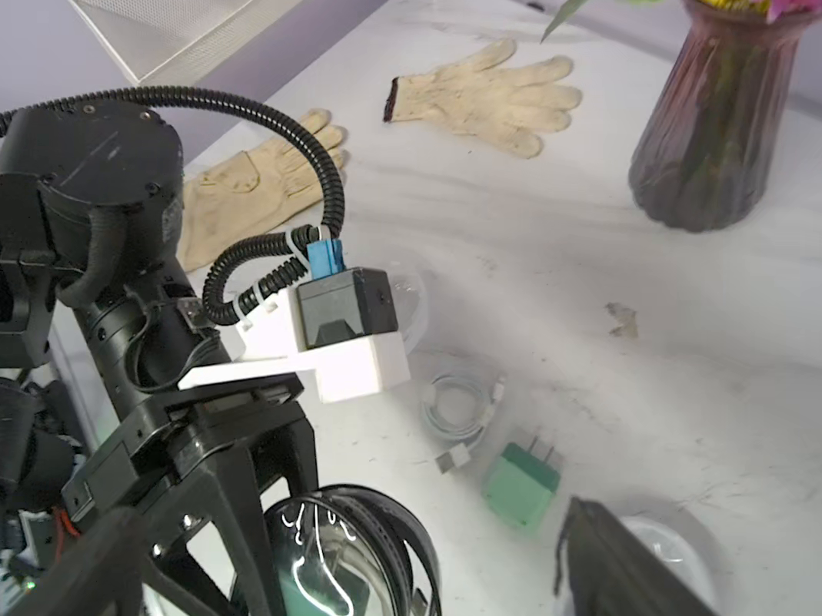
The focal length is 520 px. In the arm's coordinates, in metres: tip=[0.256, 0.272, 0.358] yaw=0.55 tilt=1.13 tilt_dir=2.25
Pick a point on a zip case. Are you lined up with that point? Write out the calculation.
Zip case: pixel (416, 594)
Where the gripper would land if it went straight down: (446, 603)
Offset right in the picture ≈ -0.011 m
Offset up in the picture ≈ 0.003 m
Picture right, in the arm's axes = (cos(yaw), sin(yaw)) = (cos(0.55), sin(0.55)) = (0.853, 0.523)
Picture up, in the arm's axes = (-sin(yaw), cos(yaw)) = (-0.523, 0.853)
Move = offset right · picture right + offset up · picture up = -0.011 · (0.853, 0.523) + 0.003 · (-0.523, 0.853) = (-0.011, -0.003) m
Target = tip + move = (0.256, 0.272) + (-0.011, -0.003) = (0.245, 0.269) m
Length of the move = √((-0.011)² + (-0.003)²) = 0.011 m
Lined up (within 0.02 m)? 0.011 < 0.02, so yes
